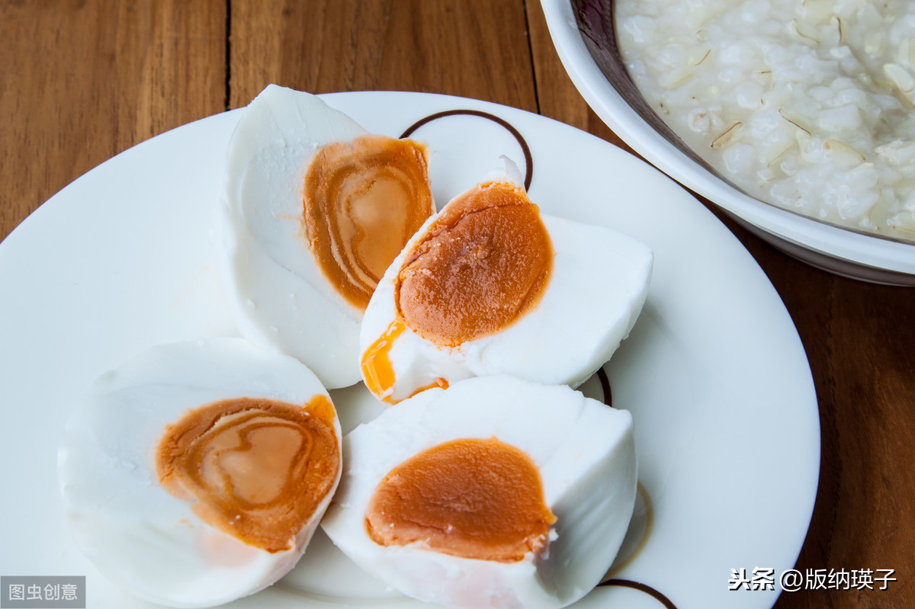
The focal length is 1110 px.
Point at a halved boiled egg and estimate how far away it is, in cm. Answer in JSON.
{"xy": [315, 225], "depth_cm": 21.8}
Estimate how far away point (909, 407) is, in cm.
23.1
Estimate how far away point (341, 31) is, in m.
0.295
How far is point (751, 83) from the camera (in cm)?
22.7
